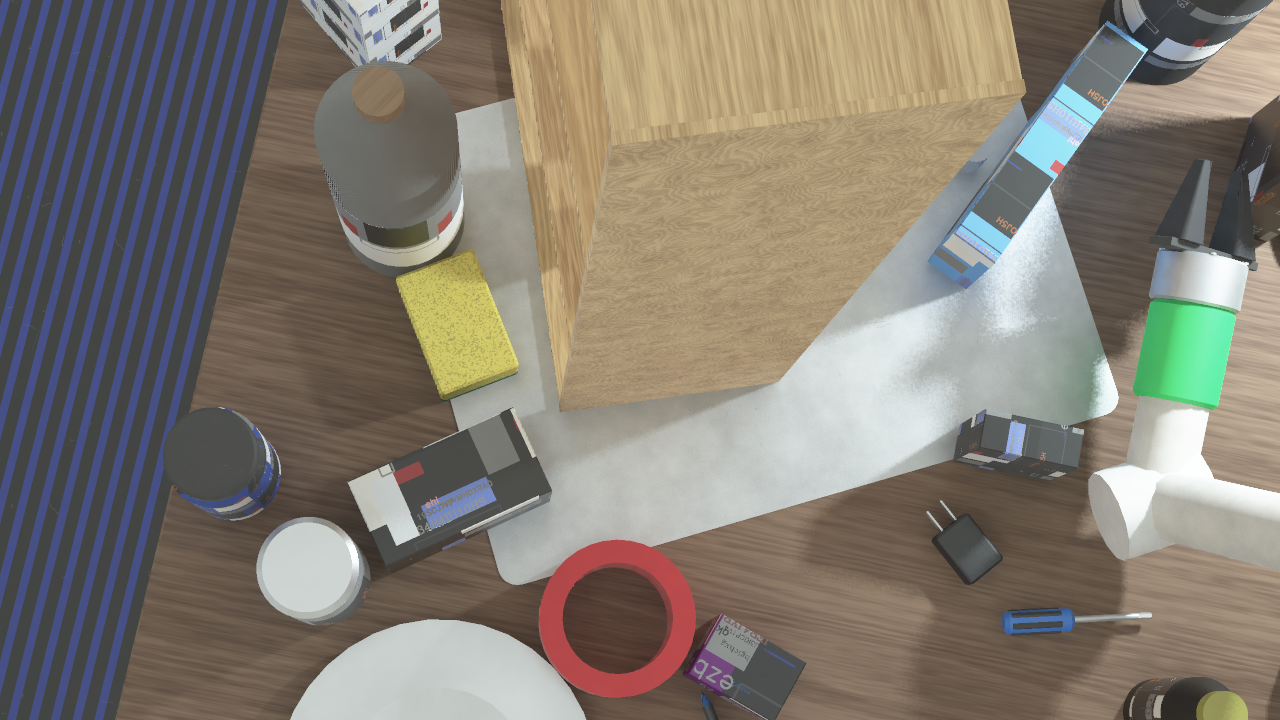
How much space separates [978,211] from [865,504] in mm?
227

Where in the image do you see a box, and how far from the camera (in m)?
(451, 490), 1.358 m

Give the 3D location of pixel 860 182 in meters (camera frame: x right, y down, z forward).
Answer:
(0.096, -0.078, 0.879)

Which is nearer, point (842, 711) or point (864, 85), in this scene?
point (864, 85)

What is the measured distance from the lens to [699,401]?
1.457m

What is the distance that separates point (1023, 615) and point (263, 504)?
543 millimetres

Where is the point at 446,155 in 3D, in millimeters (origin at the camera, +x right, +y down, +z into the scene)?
(-119, -125, 1231)

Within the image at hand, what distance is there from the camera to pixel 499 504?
1359 millimetres

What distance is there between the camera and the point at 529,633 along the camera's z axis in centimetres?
142.2

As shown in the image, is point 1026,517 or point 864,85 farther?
point 1026,517

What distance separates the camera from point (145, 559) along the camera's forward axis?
2333mm

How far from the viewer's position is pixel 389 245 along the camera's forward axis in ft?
4.443

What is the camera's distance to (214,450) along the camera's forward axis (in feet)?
4.282

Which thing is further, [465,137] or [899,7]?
[465,137]

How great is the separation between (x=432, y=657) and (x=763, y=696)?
0.233m

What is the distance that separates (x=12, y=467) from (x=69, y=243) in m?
0.273

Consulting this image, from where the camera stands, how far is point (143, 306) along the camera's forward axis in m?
2.382

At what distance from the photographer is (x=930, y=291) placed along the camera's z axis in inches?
58.38
